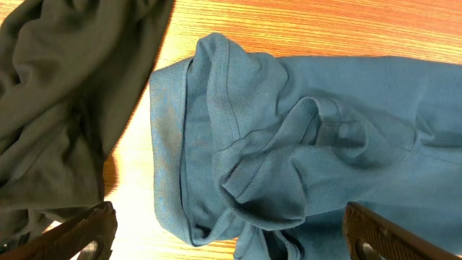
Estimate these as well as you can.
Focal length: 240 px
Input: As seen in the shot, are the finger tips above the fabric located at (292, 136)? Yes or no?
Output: No.
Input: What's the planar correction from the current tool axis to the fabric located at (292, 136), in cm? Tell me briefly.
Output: Go 6.2 cm right and 3.7 cm down.
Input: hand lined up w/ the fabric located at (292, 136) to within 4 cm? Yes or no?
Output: no
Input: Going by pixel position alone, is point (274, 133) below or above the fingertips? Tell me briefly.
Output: Point (274, 133) appears above the fingertips in the picture.
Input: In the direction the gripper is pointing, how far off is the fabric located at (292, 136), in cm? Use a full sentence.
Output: Along the tool axis, the fabric located at (292, 136) sits beyond the tool tip by 13.9 cm.
